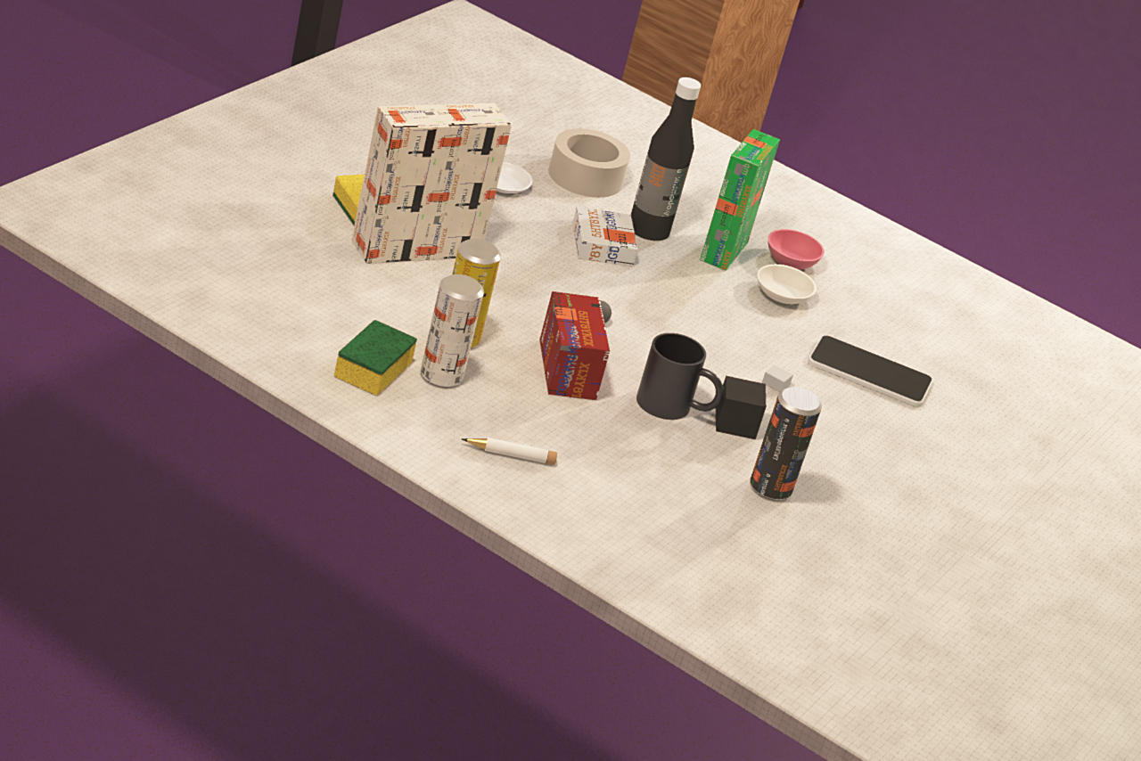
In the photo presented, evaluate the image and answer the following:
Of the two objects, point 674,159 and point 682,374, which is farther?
point 674,159

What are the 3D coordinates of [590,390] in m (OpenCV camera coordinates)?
(0.024, 0.013, 2.827)

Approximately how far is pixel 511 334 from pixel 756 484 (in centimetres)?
38.6

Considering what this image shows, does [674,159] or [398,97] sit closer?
[674,159]

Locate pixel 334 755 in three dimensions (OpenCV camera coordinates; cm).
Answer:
(-32.6, 51.9, 320.6)

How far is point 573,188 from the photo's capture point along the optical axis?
3.242m

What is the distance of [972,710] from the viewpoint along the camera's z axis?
251.0 cm

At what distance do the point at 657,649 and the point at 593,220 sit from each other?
31.82 inches

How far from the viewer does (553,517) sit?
2627 mm

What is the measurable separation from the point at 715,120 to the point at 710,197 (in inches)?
40.00

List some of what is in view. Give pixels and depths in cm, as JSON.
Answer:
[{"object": "bowl", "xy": [785, 283], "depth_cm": 315.9}]

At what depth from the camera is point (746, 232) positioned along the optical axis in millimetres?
3191

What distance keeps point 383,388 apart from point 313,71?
78.2cm

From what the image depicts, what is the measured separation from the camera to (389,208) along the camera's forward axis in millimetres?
2938

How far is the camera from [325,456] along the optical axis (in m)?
3.755

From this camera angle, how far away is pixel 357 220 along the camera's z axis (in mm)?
2992

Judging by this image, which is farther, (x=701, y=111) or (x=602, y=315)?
(x=701, y=111)

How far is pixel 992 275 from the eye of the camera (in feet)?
10.881
